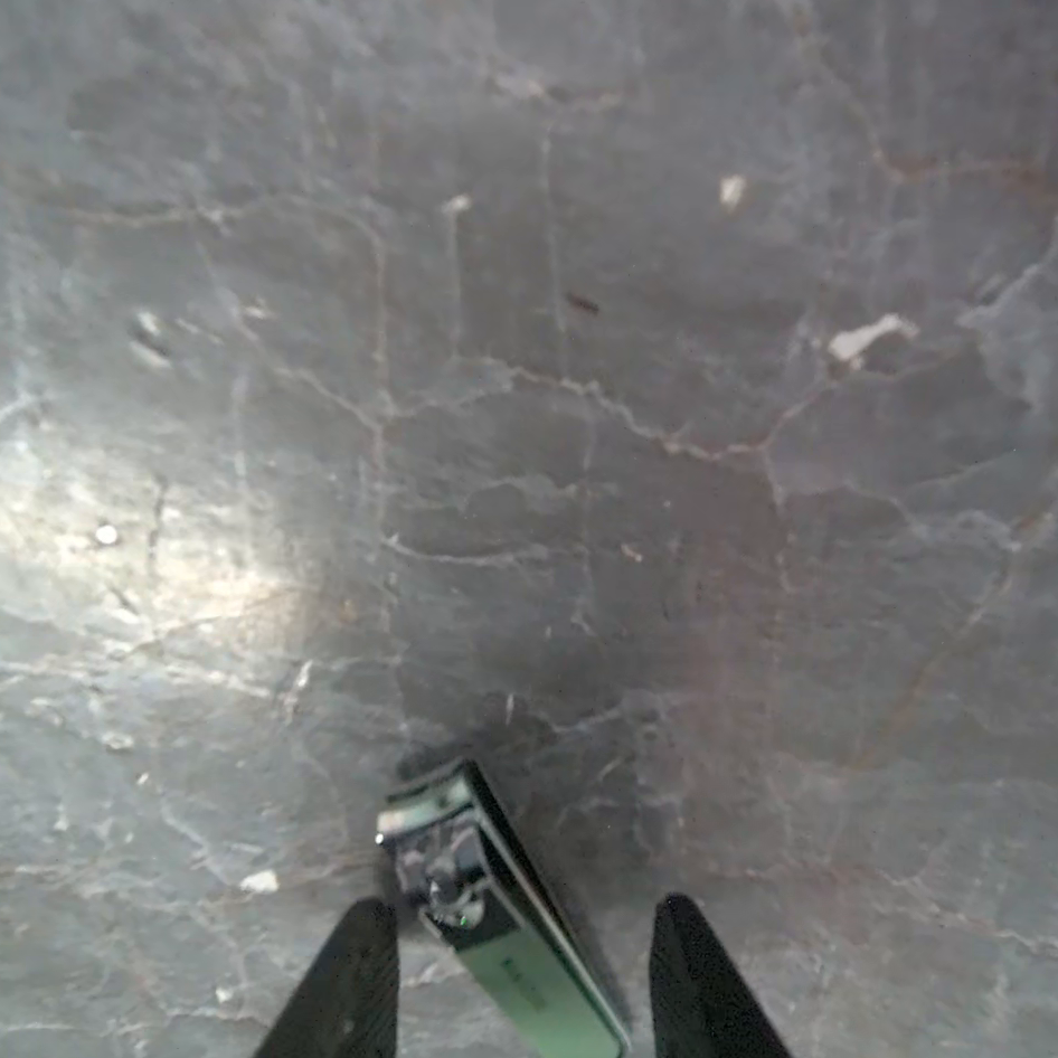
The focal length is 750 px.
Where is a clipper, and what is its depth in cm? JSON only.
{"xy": [507, 935], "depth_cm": 9.4}
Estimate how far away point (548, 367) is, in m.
0.079
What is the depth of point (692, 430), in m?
0.082
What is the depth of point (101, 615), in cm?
8.6
